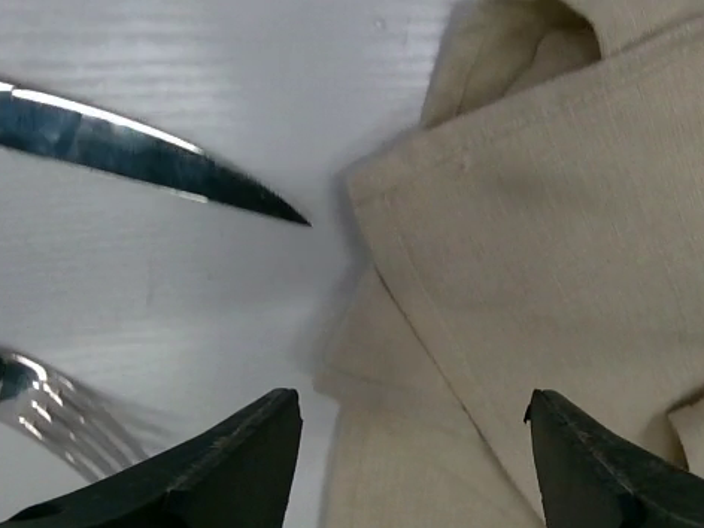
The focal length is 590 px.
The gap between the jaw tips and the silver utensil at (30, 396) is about 13.0 cm.
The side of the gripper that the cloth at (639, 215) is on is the right.
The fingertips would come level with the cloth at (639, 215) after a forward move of 7.5 cm.
